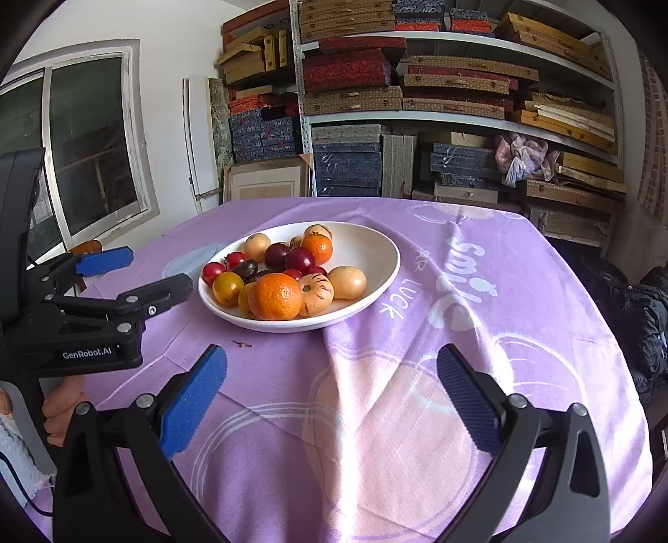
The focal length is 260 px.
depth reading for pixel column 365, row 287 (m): 0.294
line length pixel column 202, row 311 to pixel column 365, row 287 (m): 0.208
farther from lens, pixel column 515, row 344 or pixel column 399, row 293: pixel column 399, row 293
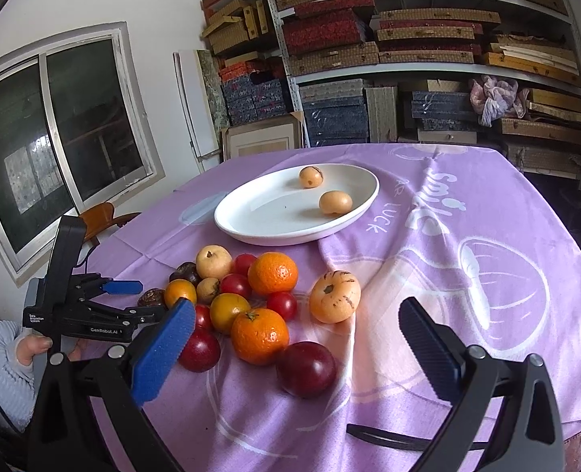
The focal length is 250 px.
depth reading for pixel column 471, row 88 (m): 0.880
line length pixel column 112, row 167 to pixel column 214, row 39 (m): 1.189
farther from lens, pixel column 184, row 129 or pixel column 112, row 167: pixel column 184, row 129
